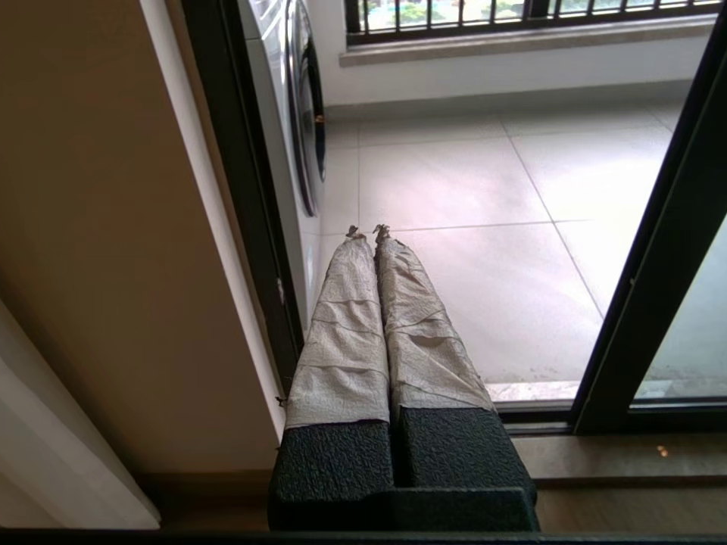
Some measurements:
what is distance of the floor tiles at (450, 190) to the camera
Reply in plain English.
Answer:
Close to 169.0 centimeters.
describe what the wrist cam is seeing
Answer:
A black gripper with its two fingers wrapped in beige tape points through an open dark-framed sliding door at a pale tiled balcony, with a front-loading washing machine on the left and a barred window at the back.
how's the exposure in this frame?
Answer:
Uneven: the area past the doorway is bright and washed out, while the near side is dim.
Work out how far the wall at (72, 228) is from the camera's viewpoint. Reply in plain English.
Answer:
Estimated at 46.2 centimeters.
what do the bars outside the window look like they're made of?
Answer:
dark painted metal
